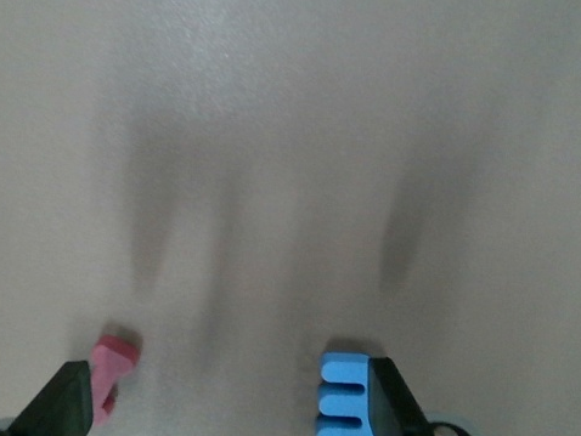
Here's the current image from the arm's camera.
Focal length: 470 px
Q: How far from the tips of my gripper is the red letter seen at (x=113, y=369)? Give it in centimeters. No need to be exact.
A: 5 centimeters
